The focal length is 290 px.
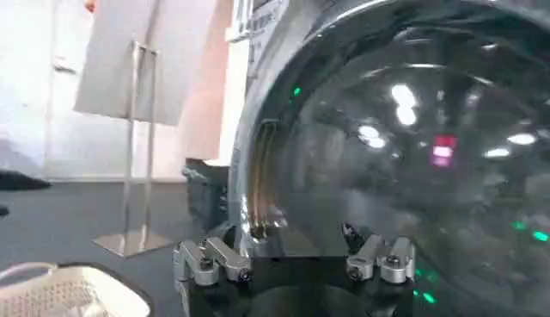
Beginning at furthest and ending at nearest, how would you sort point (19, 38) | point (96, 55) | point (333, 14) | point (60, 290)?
point (19, 38), point (96, 55), point (60, 290), point (333, 14)

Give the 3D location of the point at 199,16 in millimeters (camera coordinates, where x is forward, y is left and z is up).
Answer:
(1645, 457, 854)

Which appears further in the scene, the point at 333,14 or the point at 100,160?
the point at 100,160

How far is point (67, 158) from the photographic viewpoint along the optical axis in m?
2.767

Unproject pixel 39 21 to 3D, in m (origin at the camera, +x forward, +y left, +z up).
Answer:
(2.578, 2.187, 1.295)

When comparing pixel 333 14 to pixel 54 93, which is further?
pixel 54 93

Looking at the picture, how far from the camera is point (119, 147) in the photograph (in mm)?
3060

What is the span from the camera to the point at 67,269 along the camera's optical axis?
739 mm

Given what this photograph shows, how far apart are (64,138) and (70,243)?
183.5cm

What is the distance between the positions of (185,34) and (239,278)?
1.705 metres

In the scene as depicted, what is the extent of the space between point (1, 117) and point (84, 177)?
0.805 meters

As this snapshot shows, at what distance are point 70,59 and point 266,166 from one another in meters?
3.162

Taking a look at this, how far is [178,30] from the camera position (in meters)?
1.561

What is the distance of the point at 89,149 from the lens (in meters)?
2.885

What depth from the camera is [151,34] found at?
145.1 centimetres

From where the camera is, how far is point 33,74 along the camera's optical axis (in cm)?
257.3

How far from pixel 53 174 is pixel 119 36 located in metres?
2.087

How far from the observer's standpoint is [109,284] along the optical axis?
0.721 meters

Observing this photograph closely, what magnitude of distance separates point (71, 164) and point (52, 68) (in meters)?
0.921

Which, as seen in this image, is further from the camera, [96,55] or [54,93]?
[54,93]

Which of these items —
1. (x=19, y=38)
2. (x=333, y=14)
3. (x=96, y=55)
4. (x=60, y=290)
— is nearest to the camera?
(x=333, y=14)

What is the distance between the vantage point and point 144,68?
4.812ft

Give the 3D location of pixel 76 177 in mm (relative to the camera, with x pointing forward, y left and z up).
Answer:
(2825, 2029, -137)
